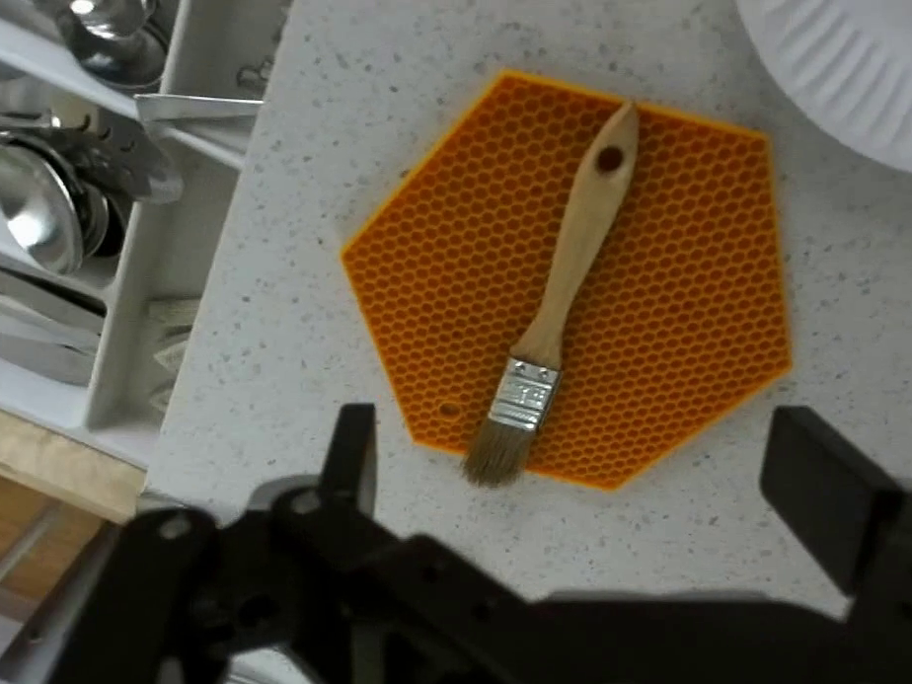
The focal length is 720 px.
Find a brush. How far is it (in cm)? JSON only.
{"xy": [606, 171], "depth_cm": 26.1}
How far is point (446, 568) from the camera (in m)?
0.09
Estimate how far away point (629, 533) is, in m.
0.36
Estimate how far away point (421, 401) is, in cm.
32.2
